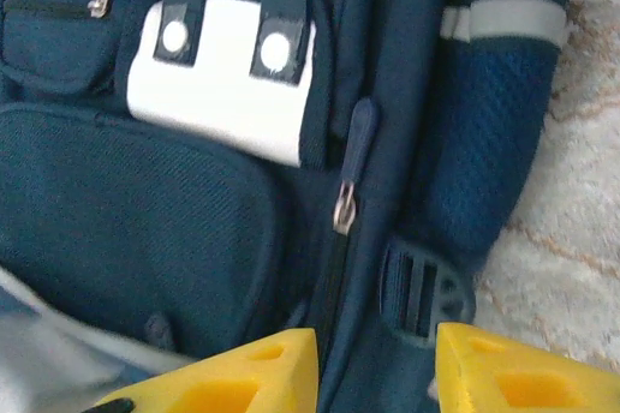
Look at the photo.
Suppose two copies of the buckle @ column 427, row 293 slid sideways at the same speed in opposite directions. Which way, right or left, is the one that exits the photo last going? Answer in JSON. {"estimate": "left"}
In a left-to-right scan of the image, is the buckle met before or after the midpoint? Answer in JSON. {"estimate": "after"}
